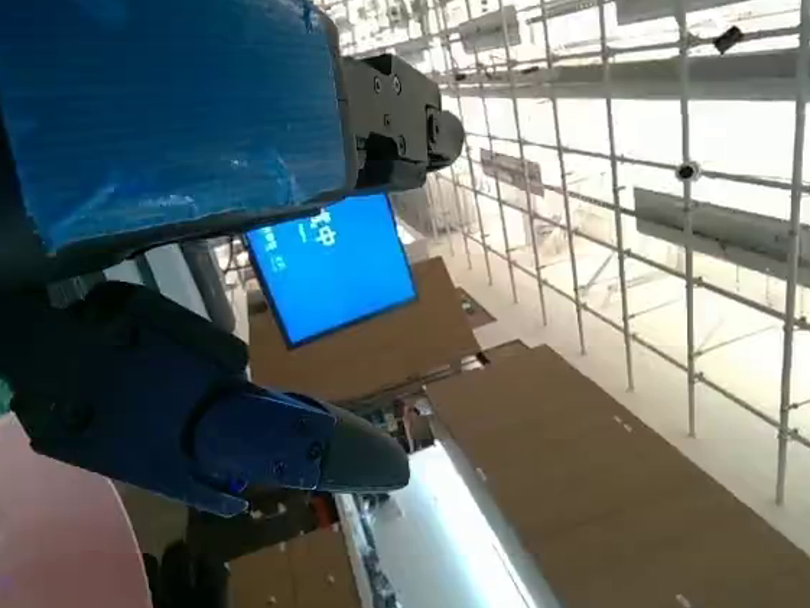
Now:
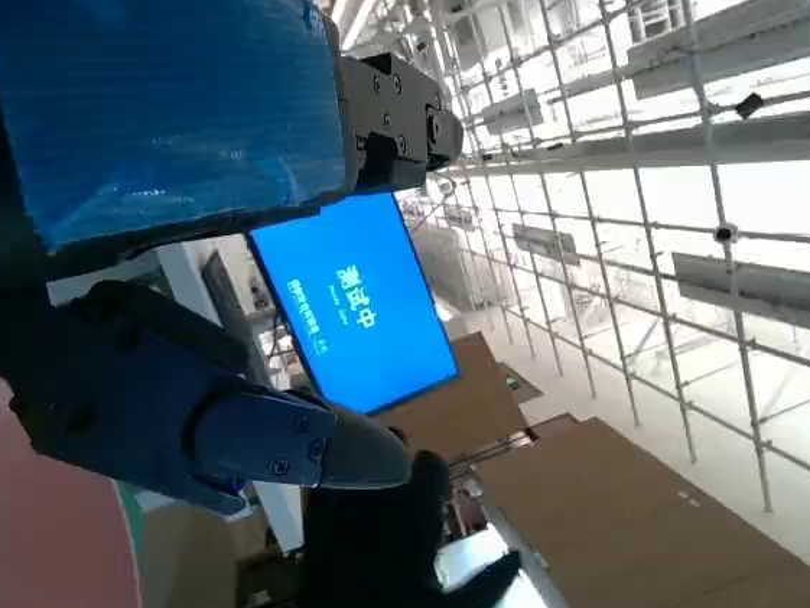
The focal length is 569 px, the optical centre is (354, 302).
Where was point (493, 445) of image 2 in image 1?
[444, 367]
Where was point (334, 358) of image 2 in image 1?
[293, 278]
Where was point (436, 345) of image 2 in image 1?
[396, 268]
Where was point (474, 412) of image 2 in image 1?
[429, 335]
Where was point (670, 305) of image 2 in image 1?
[626, 240]
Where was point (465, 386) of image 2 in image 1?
[422, 309]
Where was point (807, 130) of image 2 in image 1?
[780, 70]
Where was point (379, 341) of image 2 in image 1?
[339, 263]
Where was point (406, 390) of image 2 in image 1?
[363, 312]
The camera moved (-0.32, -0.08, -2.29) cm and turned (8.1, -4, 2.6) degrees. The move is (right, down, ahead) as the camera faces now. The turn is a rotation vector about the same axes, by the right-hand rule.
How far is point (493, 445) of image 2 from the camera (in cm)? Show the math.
In image 1: (444, 367)
Lens distortion: small
Corrected for the turn = (444, 367) rotated by (-8.1, 4, -2.6) degrees = (493, 447)
Parallax in y = 447 - 445 = 2 px, too small to triangulate
Depth ≈ 331.0 cm
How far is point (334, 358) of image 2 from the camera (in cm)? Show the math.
In image 1: (293, 278)
Lens distortion: small
Corrected for the turn = (293, 278) rotated by (-8.1, 4, -2.6) degrees = (334, 360)
Parallax in y = 360 - 358 = 2 px, too small to triangulate
Depth ≈ 126.5 cm
